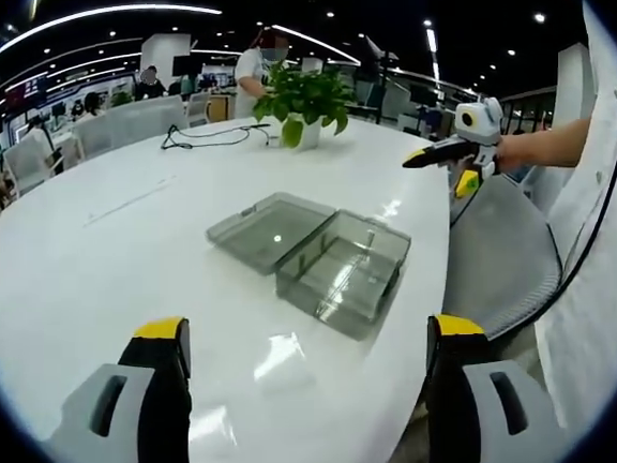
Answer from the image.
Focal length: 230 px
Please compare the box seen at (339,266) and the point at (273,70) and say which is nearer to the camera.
Going with the box seen at (339,266).
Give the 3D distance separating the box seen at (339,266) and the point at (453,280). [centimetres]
Roughly 20.1 cm.
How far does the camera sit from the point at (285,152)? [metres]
Depth: 0.695 m.
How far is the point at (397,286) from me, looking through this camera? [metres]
Somewhere near 0.283 m.
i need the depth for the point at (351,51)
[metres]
The depth is 3.973 m.
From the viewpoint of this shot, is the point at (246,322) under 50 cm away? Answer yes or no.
yes
